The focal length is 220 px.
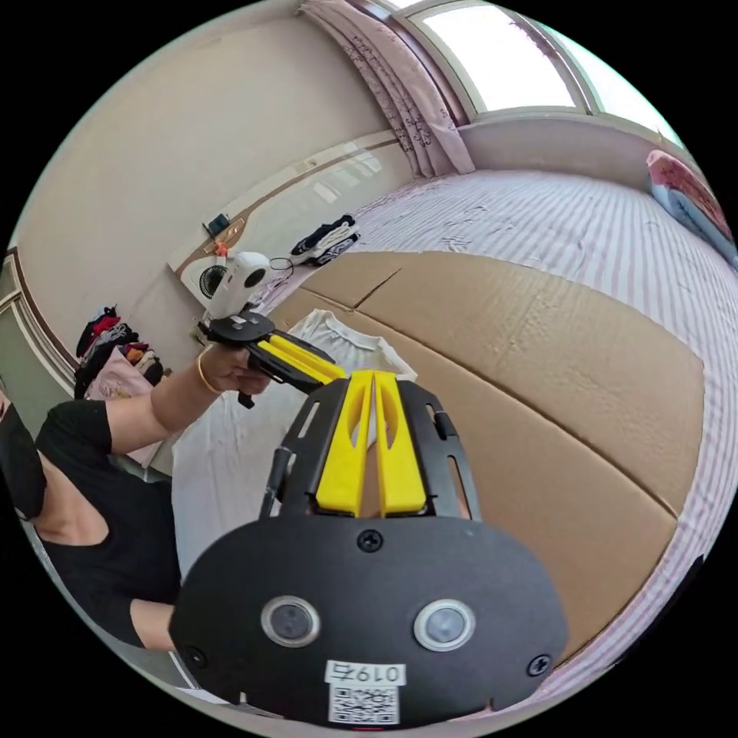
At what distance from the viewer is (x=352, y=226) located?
102.6 cm

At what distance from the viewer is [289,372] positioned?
0.609ft

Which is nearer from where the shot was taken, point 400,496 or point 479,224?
point 400,496

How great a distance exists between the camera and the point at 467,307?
1.202ft

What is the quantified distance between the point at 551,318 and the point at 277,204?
5.838 ft

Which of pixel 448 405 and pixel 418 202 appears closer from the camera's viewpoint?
pixel 448 405

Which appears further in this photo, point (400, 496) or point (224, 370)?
point (224, 370)

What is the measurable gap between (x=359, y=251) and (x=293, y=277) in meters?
0.43

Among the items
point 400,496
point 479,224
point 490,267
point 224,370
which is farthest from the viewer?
point 479,224

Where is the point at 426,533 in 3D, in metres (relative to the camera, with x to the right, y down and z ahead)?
(0.014, 0.041, 0.045)

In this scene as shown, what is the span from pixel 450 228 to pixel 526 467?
0.83m

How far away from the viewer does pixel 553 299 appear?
28.2 centimetres

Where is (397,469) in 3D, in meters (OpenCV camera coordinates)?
(0.010, 0.032, 0.069)

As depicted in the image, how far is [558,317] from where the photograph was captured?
0.26 meters

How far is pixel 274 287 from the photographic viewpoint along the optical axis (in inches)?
46.94

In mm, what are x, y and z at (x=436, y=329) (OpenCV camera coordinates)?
(119, -80, 370)

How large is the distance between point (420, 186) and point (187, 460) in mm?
2283

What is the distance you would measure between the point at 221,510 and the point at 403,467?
18.75 inches

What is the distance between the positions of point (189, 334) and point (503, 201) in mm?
2249

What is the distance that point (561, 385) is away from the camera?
21.2cm

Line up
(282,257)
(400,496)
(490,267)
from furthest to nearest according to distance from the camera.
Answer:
(282,257) → (490,267) → (400,496)

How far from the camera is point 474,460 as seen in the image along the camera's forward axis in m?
0.22

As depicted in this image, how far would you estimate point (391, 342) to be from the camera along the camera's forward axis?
1.323 feet
